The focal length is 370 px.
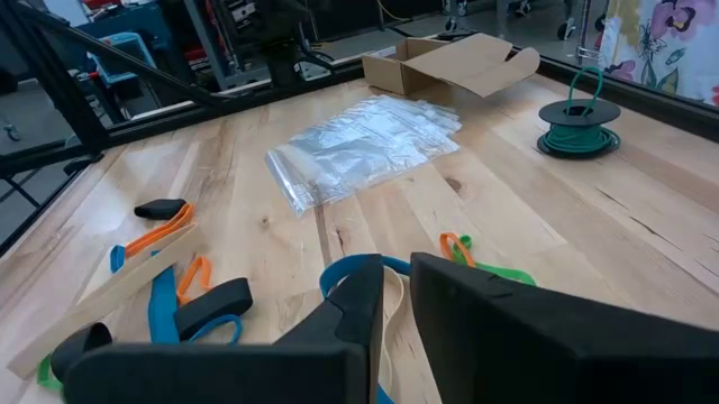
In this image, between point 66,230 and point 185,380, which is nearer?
point 185,380

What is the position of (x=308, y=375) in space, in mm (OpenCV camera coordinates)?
(-5, 17, 35)

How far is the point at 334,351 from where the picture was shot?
0.035m

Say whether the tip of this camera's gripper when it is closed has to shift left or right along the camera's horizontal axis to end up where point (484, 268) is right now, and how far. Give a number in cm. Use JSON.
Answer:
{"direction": "right", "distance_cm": 7.5}

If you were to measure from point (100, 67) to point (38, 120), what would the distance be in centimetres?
117.9

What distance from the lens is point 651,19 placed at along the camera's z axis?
1.160m

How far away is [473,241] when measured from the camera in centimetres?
27.9

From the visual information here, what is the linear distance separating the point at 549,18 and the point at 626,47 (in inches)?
102.20

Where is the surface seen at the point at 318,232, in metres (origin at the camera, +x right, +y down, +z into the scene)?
(-0.040, 0.026, 0.330)

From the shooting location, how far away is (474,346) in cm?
6.2

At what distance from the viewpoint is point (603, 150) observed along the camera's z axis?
0.338m

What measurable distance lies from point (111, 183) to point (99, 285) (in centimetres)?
24.8

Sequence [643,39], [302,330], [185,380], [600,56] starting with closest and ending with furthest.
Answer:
[185,380] → [302,330] → [643,39] → [600,56]

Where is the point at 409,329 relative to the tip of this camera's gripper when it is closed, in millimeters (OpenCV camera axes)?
(19, 60, 117)

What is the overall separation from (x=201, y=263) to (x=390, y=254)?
0.172m

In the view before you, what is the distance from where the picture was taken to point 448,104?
50.1 cm

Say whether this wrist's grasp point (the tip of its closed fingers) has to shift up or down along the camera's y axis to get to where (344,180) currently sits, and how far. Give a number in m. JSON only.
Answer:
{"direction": "up", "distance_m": 0.044}

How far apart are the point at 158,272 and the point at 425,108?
0.372m

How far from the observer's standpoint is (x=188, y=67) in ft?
7.660

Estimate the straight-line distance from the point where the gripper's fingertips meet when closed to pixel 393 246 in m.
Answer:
0.186

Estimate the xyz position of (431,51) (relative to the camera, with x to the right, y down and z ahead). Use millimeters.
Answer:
(114, -251, 591)

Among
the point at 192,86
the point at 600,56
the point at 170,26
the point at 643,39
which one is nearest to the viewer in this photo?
the point at 192,86

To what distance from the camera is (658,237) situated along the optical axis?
0.808ft

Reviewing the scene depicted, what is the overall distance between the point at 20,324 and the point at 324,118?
413mm

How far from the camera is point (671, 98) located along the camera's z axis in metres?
0.363

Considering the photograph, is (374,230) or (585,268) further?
(374,230)
